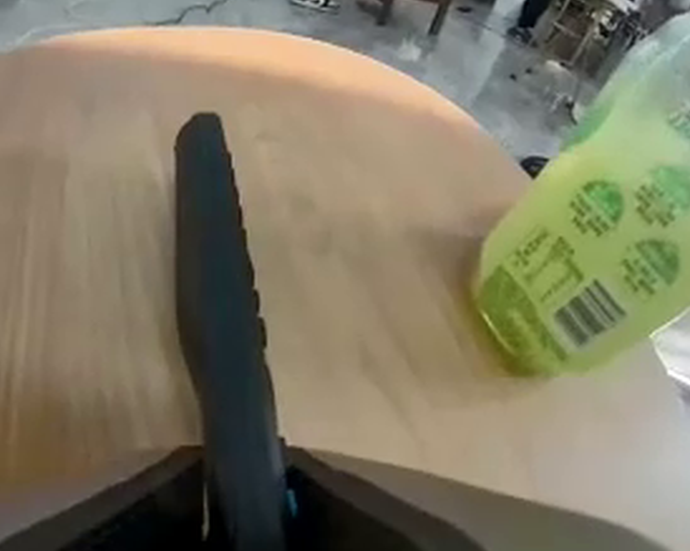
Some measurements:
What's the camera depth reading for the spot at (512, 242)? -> 17.0 cm
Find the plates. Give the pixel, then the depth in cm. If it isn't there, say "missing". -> missing
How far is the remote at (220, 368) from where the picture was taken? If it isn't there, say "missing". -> 9.7 cm
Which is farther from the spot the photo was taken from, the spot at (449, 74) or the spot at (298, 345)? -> The spot at (449, 74)
